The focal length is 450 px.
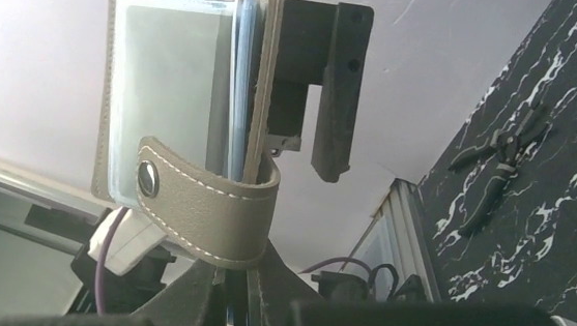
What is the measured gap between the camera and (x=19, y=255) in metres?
2.669

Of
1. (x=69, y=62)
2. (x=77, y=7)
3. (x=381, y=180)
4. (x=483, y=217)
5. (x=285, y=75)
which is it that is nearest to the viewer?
(x=285, y=75)

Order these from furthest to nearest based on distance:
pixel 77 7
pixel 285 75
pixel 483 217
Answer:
pixel 77 7 > pixel 483 217 > pixel 285 75

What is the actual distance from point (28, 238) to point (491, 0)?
2.966m

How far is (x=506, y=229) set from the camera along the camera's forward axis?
1.667 feet

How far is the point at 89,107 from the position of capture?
0.774 meters

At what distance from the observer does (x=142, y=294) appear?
520 millimetres

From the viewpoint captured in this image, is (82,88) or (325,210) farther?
(325,210)

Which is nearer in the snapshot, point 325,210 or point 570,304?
point 570,304

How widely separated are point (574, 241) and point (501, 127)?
209 mm

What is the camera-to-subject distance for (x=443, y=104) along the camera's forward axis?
2.409 feet

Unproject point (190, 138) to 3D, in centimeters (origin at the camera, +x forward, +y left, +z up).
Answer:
(11.4, 2.6, 0.6)

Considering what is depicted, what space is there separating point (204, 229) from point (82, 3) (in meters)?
0.708

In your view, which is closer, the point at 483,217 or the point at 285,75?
the point at 285,75

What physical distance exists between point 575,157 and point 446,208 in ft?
0.679

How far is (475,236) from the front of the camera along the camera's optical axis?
55.2 cm

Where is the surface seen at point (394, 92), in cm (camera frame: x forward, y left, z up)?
(73.0, -16.4, 11.0)

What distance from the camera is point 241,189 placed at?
0.317ft

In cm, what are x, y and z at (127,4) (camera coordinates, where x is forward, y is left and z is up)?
(11.3, 4.1, 4.1)

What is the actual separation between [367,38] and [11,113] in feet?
2.489

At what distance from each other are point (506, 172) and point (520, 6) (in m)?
0.261

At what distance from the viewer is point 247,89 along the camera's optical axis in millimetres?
104

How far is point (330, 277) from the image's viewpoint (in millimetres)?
560
